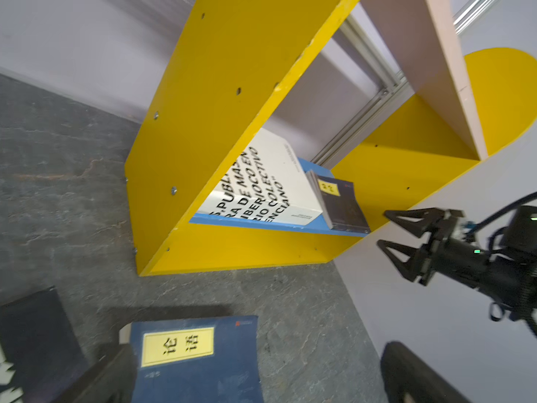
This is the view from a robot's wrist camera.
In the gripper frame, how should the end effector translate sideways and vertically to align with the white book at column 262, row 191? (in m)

It's 0.016 m right and 0.029 m down.

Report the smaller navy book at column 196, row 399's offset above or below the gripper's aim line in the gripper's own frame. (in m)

Move the gripper 0.223 m down.

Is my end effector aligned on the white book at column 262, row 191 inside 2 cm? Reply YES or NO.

NO

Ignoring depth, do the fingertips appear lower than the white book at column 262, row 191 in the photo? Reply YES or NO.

YES.

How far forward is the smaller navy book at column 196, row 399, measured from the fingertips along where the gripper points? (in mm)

111 mm.

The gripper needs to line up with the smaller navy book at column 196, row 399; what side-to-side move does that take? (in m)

My estimate is 0.065 m left.

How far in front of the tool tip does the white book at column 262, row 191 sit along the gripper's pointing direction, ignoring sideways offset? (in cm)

Roughly 24.3 cm ahead of the tips.

